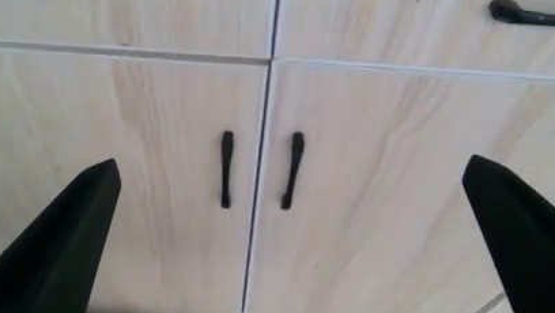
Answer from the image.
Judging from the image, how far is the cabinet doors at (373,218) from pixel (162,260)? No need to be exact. 376 millimeters
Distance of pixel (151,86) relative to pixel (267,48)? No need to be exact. 117 millimeters
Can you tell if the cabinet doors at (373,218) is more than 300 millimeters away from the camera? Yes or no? yes
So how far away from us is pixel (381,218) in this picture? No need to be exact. 672 millimeters
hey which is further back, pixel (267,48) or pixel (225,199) pixel (225,199)
